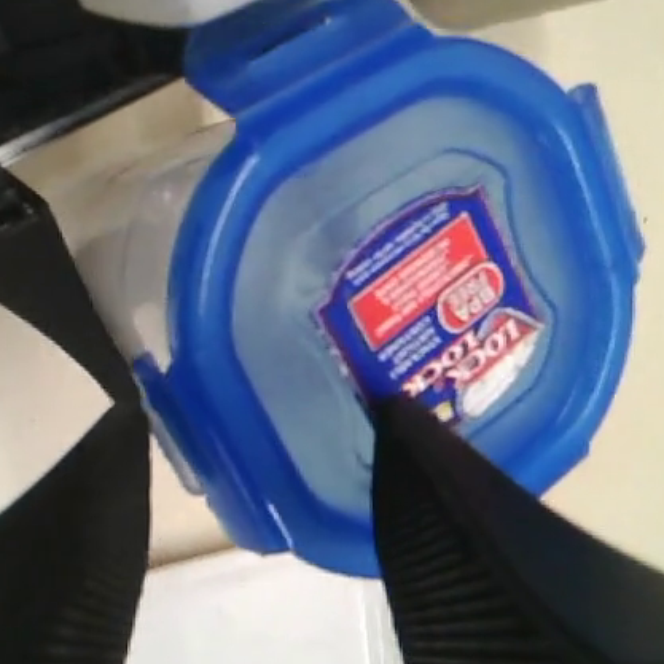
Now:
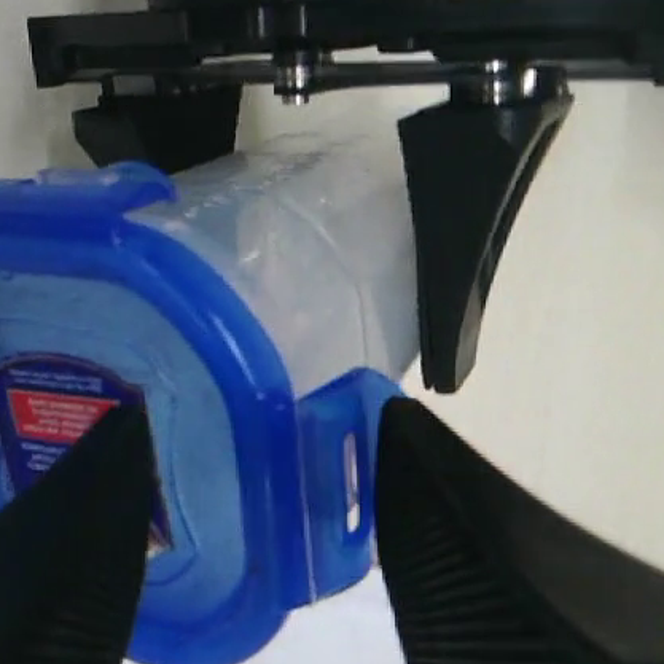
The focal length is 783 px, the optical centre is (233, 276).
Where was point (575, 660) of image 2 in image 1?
on the gripper
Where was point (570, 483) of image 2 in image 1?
hidden
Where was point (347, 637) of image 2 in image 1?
[226, 616]
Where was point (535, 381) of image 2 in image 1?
hidden
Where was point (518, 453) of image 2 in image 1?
hidden
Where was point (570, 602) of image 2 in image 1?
on the gripper
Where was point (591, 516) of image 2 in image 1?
hidden
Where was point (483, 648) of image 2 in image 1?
on the gripper
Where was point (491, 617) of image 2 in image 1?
on the gripper
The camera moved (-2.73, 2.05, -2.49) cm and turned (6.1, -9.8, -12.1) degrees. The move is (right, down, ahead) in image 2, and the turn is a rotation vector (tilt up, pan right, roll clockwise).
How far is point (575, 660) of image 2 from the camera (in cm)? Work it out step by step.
Match in image 1: it moves with the camera, so can't triangulate
Depth ~ 5.3 cm
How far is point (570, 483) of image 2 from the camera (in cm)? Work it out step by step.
Match in image 1: hidden, so can't triangulate
Depth ~ 32.7 cm
